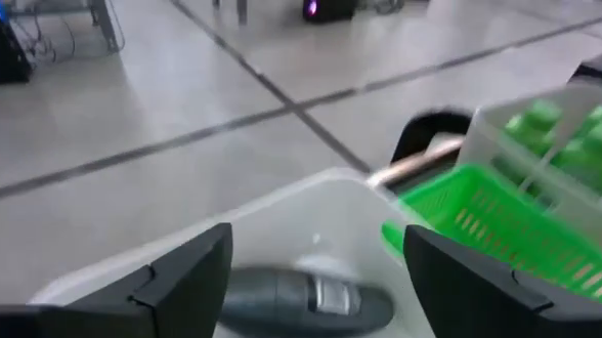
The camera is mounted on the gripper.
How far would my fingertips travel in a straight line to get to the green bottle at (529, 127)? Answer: 0.259 metres
